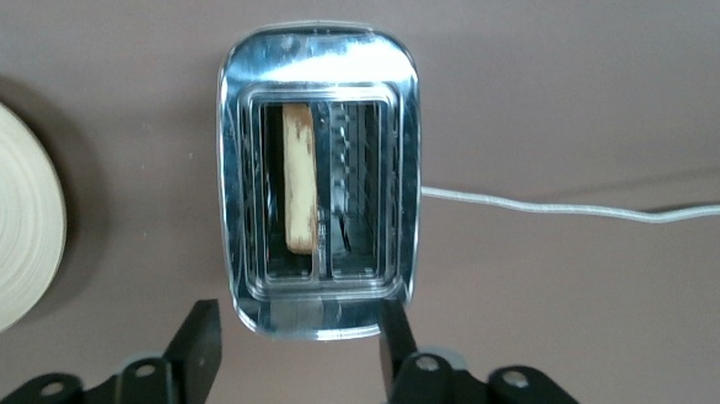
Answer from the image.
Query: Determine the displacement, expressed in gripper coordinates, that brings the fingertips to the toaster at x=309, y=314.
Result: 0.4 cm to the left, 9.7 cm down, 20.3 cm forward
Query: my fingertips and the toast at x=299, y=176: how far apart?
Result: 18.7 cm
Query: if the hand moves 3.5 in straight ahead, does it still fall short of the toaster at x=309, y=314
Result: Yes
